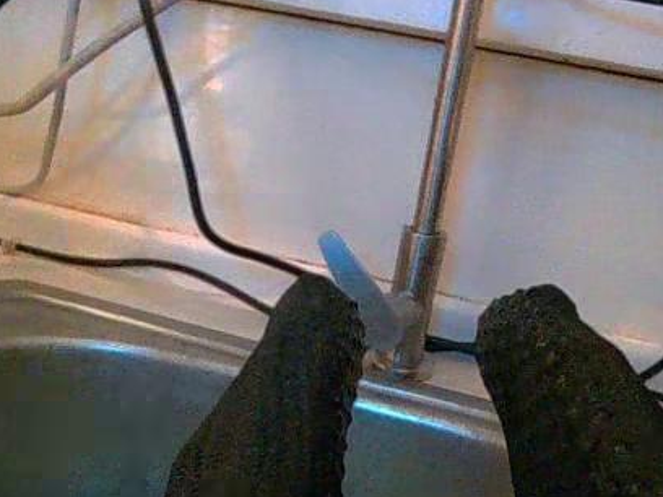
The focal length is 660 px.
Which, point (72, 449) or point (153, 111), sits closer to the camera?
point (72, 449)

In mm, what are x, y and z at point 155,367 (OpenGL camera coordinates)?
(-100, -68, -375)

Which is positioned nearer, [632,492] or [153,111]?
[632,492]

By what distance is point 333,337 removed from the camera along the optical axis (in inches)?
3.49

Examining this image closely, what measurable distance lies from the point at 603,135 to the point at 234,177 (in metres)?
0.246

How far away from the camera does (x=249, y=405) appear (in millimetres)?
71

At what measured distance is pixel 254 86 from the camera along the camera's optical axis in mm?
440

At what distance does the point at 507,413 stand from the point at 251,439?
0.038 metres

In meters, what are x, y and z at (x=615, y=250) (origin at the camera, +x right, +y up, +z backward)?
(0.179, -0.001, -0.398)

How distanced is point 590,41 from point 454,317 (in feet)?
0.620

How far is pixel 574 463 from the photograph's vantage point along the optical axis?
67mm

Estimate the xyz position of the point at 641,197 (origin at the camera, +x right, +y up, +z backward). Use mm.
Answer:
(190, 32, -386)

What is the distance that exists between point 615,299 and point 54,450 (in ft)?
1.149

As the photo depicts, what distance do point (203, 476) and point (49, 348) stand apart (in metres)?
0.340

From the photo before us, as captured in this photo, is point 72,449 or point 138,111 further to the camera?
point 138,111

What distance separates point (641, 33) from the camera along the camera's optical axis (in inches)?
13.64

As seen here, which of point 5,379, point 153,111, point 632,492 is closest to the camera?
point 632,492

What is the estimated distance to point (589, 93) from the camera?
382mm

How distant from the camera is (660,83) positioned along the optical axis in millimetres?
370

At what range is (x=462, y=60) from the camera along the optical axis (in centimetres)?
34.0

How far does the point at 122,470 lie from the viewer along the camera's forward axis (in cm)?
38.4

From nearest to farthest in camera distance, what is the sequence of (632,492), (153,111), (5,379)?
1. (632,492)
2. (5,379)
3. (153,111)

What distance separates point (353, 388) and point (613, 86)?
0.350m
